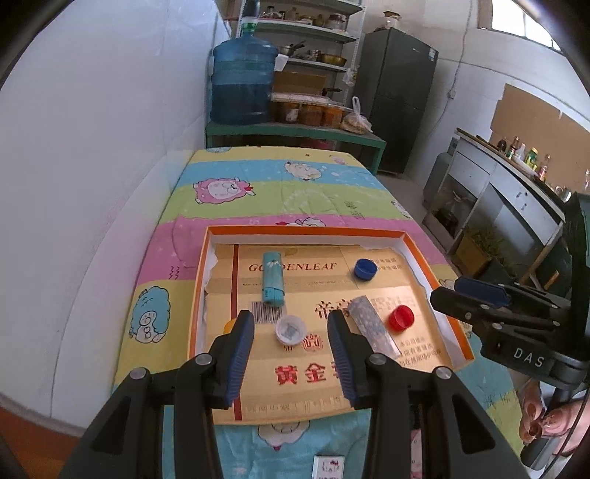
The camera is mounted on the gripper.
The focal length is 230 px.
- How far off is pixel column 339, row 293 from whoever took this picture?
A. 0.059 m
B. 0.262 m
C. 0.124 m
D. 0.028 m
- B
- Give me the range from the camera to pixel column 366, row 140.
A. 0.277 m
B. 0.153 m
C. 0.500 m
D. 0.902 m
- D
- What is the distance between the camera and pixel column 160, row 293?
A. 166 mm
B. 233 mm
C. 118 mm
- B
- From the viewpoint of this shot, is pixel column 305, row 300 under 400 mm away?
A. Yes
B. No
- A
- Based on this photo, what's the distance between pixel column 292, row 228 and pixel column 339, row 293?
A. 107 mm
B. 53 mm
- A
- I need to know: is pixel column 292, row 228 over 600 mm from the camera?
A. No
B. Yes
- A
